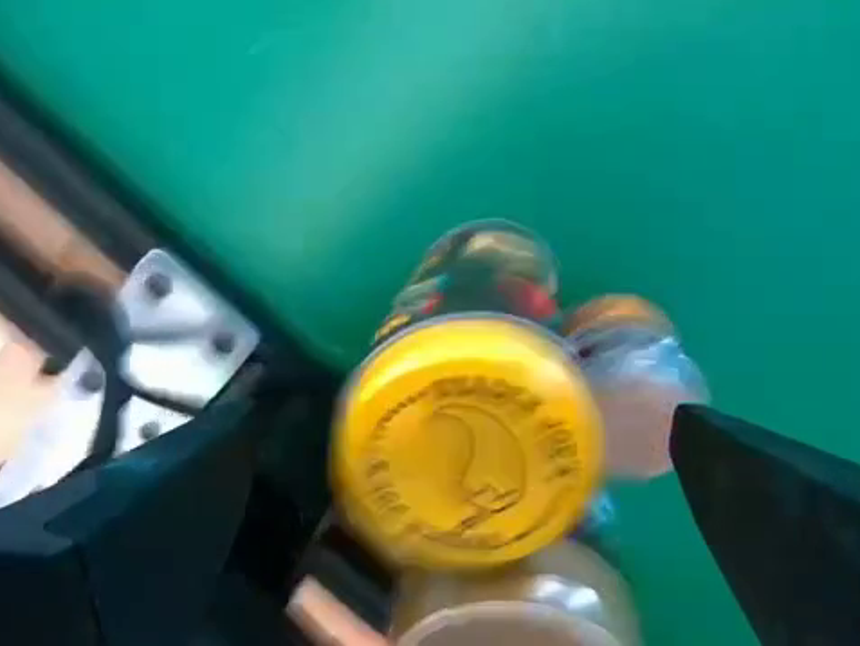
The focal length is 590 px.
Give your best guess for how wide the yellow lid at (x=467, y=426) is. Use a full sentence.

The yellow lid at (x=467, y=426) measures 5.0 centimeters across.

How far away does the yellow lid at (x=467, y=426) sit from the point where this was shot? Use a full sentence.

In this image, the depth of the yellow lid at (x=467, y=426) is roughly 10.7 centimeters.

